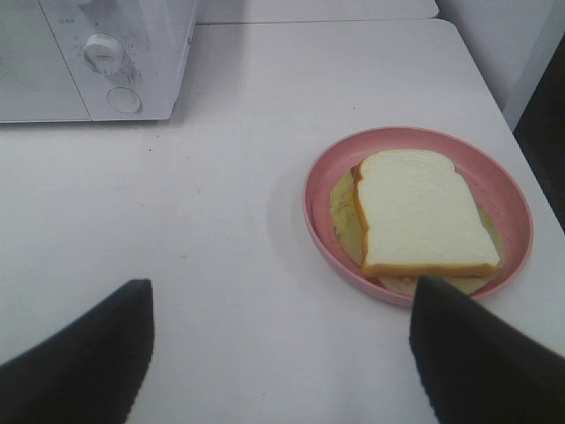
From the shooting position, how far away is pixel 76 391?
77 mm

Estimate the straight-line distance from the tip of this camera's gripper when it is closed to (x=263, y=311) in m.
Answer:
0.270

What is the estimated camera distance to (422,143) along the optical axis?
1.592 ft

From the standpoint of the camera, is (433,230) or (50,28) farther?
(50,28)

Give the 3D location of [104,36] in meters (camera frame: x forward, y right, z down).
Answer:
(0.434, -0.173, -0.154)

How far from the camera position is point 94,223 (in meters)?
0.446

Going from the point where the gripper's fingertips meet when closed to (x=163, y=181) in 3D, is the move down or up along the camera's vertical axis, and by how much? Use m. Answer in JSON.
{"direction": "up", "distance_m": 0.046}

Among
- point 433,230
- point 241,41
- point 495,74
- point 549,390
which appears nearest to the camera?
point 549,390

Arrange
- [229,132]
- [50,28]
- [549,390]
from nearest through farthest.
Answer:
[549,390], [50,28], [229,132]

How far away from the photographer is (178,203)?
0.461 metres

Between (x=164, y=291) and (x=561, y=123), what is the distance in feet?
5.240

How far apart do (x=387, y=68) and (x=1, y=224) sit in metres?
0.503

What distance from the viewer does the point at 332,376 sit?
0.345 meters

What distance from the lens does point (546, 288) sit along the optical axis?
39.2 cm

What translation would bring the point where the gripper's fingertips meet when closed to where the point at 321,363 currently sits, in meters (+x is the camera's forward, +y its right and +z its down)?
(0.231, 0.031, 0.102)

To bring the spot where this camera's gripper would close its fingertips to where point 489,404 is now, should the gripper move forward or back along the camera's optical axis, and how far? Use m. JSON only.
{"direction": "back", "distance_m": 0.037}

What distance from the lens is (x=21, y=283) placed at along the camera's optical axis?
0.404m

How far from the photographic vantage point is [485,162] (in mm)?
456

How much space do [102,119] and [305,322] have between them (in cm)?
33.7

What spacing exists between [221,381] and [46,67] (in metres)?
0.363

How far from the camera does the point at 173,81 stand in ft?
1.742

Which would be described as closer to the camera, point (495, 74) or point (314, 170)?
point (314, 170)

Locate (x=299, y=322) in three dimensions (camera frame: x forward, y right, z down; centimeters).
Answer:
(37.3, 1.5, 10.8)

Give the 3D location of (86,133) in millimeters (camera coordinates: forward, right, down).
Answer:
(534, -235, -73)

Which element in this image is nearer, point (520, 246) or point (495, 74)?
point (520, 246)

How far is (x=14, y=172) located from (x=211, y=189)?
0.222 meters

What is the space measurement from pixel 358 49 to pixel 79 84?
0.379m
